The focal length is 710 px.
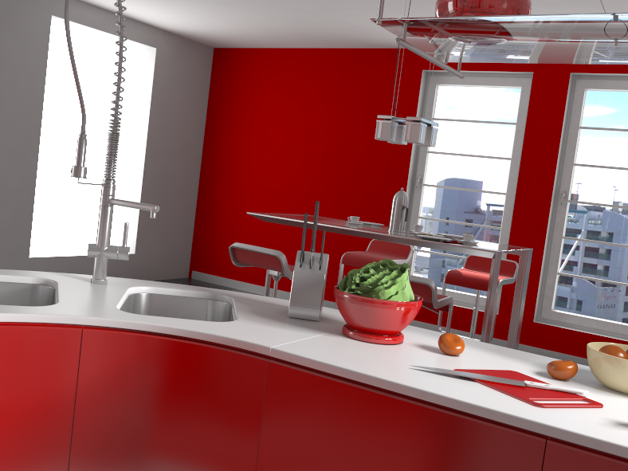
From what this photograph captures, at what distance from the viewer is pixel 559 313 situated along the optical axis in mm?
6112

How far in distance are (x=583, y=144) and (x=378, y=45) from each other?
6.70ft

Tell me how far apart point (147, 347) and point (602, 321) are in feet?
16.8

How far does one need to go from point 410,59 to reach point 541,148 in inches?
58.6

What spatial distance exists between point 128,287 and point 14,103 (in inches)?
170

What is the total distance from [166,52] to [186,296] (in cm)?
554

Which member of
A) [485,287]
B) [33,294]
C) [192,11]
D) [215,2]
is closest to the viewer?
[33,294]

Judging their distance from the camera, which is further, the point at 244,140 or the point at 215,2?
the point at 244,140

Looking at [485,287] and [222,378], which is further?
[485,287]

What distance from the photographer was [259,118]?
7.51 metres

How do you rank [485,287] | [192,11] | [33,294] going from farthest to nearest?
[192,11], [485,287], [33,294]

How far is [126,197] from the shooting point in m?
7.27

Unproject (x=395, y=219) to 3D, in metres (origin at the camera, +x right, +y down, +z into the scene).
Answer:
(0.52, -0.10, 4.57)

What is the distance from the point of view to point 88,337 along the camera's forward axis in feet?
5.40

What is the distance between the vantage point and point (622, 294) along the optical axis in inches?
232

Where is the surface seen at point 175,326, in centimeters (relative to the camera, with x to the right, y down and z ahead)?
(-33, 22, 166)

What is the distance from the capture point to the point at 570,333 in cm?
597

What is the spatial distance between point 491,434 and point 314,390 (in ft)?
1.25

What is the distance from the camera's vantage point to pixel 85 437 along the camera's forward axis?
1.67 meters

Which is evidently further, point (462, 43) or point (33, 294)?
point (33, 294)

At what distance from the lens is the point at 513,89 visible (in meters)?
6.31

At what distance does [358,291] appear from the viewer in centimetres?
176

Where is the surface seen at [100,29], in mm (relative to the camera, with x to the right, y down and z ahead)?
(-1963, -1894, 6404)
